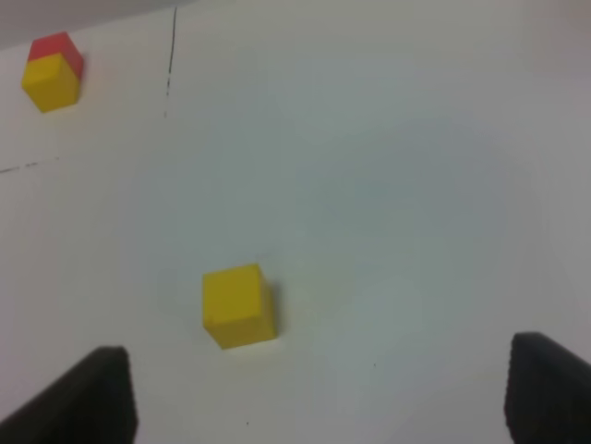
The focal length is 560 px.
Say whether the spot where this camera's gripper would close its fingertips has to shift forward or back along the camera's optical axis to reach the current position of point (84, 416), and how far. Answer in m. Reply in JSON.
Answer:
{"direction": "back", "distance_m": 0.024}

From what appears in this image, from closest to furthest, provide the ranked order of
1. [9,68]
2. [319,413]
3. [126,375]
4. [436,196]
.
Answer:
[126,375], [319,413], [436,196], [9,68]

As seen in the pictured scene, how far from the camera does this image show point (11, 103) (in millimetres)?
633

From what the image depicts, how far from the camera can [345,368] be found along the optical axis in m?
0.386

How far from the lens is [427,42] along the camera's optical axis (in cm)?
58.0

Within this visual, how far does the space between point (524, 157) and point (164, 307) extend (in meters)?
0.314

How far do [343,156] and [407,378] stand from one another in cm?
21.1

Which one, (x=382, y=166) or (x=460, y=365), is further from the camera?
(x=382, y=166)

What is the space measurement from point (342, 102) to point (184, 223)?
0.639ft

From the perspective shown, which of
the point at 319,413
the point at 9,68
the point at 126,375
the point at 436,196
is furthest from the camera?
the point at 9,68

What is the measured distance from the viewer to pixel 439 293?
407mm

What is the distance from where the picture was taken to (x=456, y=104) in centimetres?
51.7

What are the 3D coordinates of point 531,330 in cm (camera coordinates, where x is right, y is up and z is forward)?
(15.6, -7.2, 37.9)

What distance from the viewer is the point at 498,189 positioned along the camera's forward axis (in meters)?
0.451

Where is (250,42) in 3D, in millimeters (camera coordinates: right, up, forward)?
(-53, 204, 639)

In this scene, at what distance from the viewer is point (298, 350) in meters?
0.399

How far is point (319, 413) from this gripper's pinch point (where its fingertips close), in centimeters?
26.8

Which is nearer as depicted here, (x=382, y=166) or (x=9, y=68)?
(x=382, y=166)

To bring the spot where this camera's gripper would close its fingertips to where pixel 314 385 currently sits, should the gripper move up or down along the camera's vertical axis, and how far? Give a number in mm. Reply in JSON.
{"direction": "down", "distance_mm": 80}

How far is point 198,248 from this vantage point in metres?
0.468

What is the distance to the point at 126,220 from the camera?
19.64 inches

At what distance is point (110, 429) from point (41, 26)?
2.416 ft

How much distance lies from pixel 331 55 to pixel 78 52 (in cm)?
30.1

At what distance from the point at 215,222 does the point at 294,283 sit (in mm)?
96

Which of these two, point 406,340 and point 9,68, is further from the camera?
point 9,68

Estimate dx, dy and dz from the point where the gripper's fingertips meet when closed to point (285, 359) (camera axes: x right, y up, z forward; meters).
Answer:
(-0.011, -0.066, 0.277)

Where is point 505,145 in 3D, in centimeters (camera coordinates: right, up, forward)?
(17.5, 6.5, 47.6)
